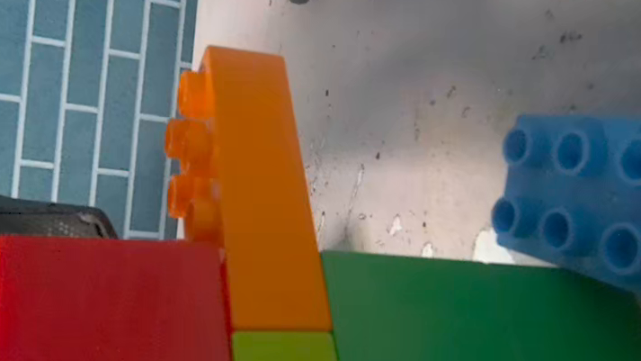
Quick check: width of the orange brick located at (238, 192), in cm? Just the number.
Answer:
3.1
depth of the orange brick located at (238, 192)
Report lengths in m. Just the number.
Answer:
0.121
